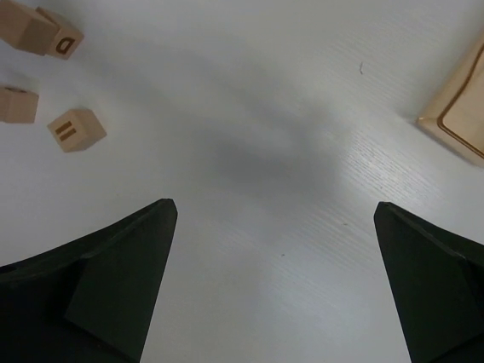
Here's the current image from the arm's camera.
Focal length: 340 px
If you push the wood block at (77, 130) sideways from its right side, as seen from the camera, does it move toward the gripper or away from the gripper?
A: toward the gripper
B: away from the gripper
B
If this photo were cut into a left photo and a right photo, which one, right or left, would the wood block at (77, 130) mostly fit into?
A: right
B: left
B
If the image is split into two equal columns numbered 0 and 1 from the right, which holds the small light-brown wooden cube at (18, 102), column 1 or column 0?
A: column 0
B: column 1
B
